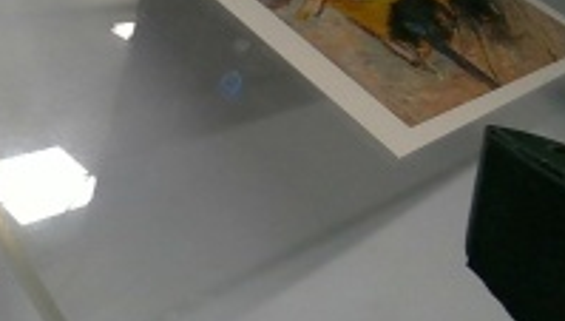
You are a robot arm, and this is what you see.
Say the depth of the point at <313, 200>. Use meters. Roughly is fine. approx. 0.19 m
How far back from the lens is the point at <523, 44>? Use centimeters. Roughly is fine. approx. 23 cm
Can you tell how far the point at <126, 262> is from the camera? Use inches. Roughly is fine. approx. 5 in
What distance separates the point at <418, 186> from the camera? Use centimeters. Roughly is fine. approx. 23 cm
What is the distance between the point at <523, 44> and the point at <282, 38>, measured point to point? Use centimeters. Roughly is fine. approx. 12 cm
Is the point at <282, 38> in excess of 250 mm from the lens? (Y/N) N
